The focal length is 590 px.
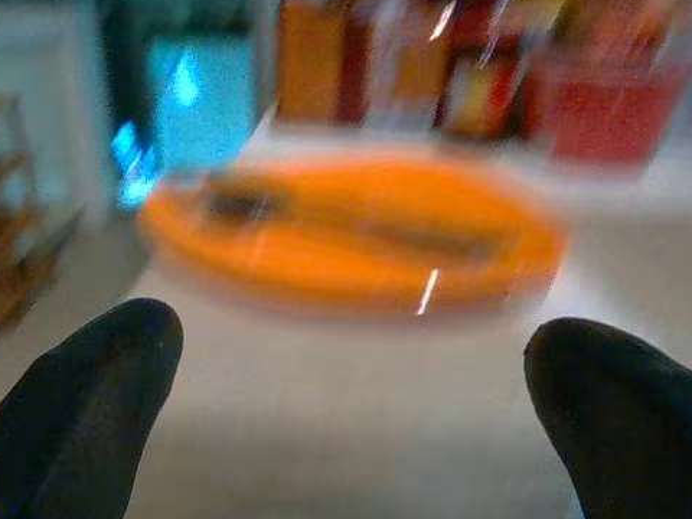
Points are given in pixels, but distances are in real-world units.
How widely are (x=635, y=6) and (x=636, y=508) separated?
474 mm

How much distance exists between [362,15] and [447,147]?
0.482ft

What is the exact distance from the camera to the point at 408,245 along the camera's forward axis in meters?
0.331

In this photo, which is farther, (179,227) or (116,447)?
(179,227)

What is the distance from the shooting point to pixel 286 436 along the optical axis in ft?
0.655

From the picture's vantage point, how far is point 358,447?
0.648ft

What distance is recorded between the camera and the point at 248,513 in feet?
0.674

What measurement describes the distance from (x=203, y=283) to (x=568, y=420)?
21.9 cm

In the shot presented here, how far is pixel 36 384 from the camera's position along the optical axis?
6.8cm

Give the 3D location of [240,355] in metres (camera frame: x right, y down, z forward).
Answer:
(-0.045, 0.040, 0.241)

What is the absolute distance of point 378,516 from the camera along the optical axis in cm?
20.5

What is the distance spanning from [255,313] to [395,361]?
0.069 m

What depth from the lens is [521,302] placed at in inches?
11.81

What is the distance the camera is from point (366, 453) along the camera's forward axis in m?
0.196

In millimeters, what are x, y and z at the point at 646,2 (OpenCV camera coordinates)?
(220, -189, 453)

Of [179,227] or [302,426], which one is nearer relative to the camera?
[302,426]

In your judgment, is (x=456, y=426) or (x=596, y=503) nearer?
(x=596, y=503)
